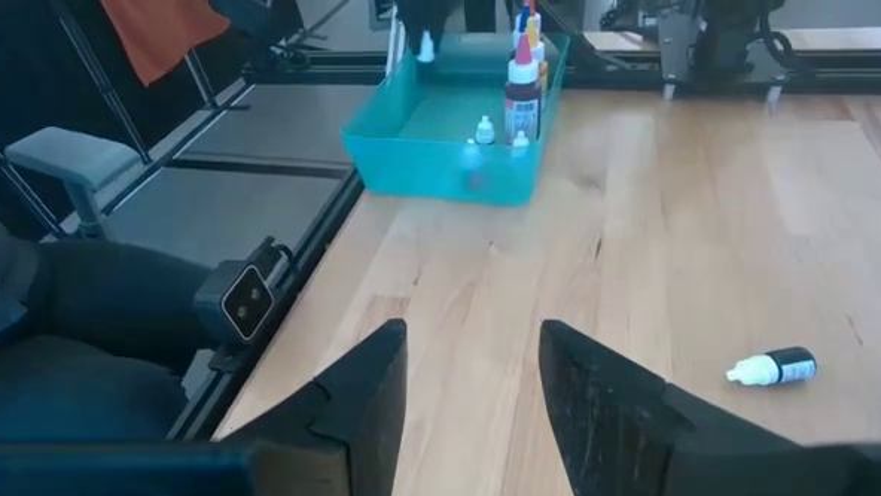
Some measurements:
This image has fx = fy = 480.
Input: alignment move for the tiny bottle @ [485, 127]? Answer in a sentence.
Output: That's 0.041 m to the right and 0.016 m up.
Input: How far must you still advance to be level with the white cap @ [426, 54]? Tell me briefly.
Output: Around 0.394 m forward.
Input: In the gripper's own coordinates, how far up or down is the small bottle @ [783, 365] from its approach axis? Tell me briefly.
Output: 0.102 m down in the wrist view.
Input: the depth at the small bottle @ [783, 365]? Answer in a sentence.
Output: The camera is 0.286 m from the small bottle @ [783, 365].
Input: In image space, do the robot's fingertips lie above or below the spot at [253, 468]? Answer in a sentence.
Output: The robot's fingertips appear above the spot at [253, 468] in the 2D image.
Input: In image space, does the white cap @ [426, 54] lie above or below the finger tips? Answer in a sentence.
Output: In the picture, the white cap @ [426, 54] is above the finger tips.
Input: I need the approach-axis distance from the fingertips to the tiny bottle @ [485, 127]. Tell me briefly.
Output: Estimated 0.390 m.
